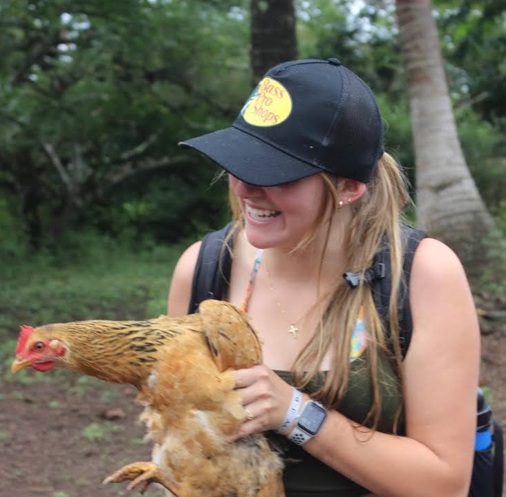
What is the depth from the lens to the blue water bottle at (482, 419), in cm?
226.0
